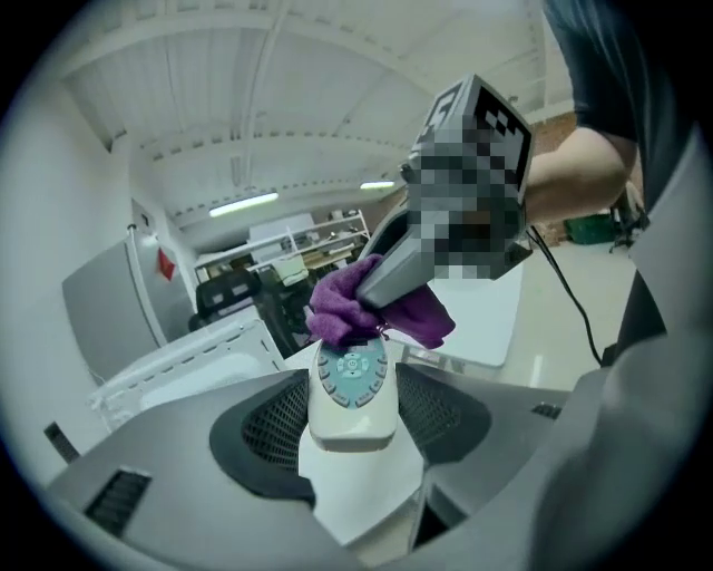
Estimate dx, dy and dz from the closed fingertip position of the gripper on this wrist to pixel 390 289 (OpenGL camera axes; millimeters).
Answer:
(18, 49, -9)

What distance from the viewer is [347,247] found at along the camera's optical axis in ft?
13.108

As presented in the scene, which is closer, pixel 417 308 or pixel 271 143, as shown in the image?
pixel 417 308

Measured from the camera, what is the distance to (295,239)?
3.669 metres

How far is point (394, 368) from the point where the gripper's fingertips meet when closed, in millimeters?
23

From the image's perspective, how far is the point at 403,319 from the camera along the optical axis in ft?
0.466

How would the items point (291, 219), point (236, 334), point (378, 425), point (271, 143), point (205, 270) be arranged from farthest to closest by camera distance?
point (291, 219)
point (205, 270)
point (271, 143)
point (236, 334)
point (378, 425)

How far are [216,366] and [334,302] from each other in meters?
0.260

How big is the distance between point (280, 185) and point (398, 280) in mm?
3916

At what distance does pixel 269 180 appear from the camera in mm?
2712

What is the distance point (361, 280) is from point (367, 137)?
11.494 feet

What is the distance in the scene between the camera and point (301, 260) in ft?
5.500

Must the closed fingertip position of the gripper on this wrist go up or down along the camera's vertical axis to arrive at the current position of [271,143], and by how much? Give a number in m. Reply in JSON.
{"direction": "up", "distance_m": 2.028}

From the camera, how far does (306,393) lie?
0.087 meters

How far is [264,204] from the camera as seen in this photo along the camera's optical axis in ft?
11.183

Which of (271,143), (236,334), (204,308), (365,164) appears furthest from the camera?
(365,164)

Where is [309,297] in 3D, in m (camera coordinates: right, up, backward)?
(-0.514, -0.166, -1.881)

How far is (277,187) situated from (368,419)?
404.0 cm

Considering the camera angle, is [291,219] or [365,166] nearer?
[365,166]

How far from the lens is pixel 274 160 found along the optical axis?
222.7 cm

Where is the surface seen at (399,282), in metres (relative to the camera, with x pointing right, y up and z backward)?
(0.031, 0.000, -0.112)

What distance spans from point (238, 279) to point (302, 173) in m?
3.082

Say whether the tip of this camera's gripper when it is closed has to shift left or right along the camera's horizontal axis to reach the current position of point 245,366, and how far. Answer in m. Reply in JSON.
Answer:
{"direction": "left", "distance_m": 0.189}

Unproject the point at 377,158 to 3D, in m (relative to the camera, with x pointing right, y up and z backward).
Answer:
(0.525, 2.826, -3.316)

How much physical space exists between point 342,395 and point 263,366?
0.866 ft

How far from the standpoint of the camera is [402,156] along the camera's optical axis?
3.488 m

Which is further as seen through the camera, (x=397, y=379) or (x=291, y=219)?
(x=291, y=219)
